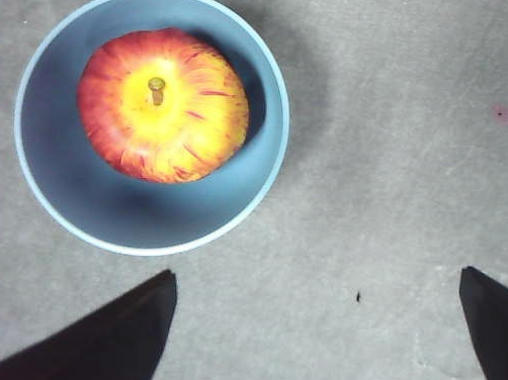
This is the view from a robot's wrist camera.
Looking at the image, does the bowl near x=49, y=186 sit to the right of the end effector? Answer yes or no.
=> No.
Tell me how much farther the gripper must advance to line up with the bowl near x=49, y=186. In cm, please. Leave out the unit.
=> 8.1
